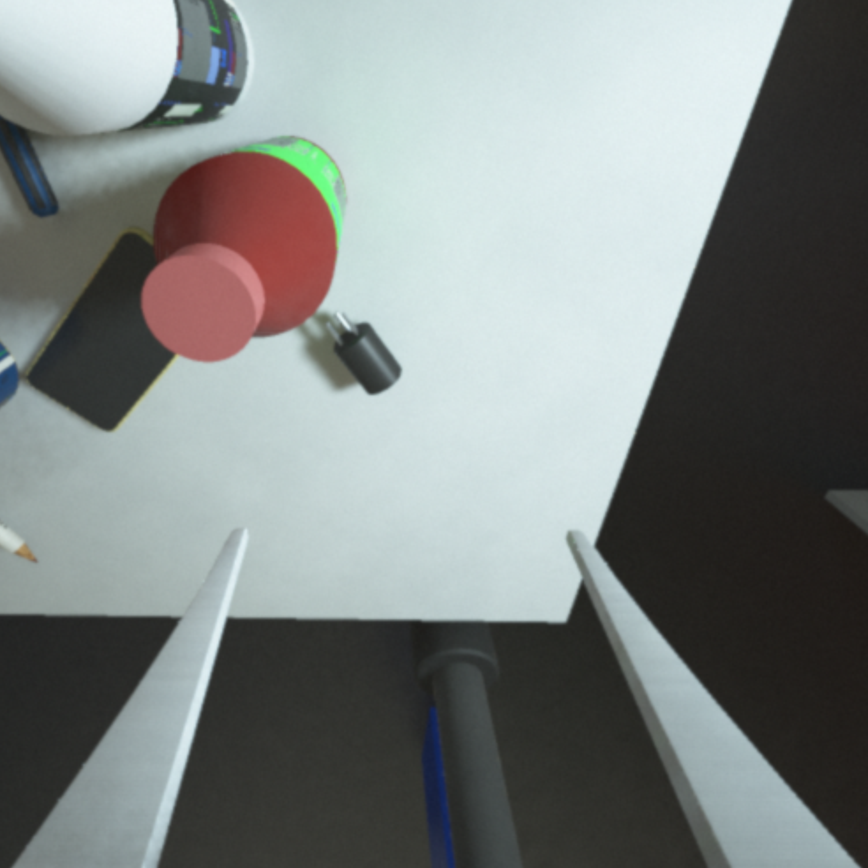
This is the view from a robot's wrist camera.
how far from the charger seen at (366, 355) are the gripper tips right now About 7.7 inches from the charger seen at (366, 355).
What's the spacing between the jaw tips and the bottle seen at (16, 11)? The bottle seen at (16, 11) is 6.1 inches away.
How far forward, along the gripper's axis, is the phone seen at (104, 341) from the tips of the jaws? About 8.3 inches.
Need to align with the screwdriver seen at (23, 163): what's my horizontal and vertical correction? Jog 8.1 inches to the left and 2.9 inches up.
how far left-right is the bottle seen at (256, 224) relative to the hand About 1.8 inches to the left.
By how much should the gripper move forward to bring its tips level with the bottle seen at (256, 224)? 2.3 inches in the pointing direction.
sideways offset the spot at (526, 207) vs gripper For the spot at (526, 207): 3.4 inches to the right.
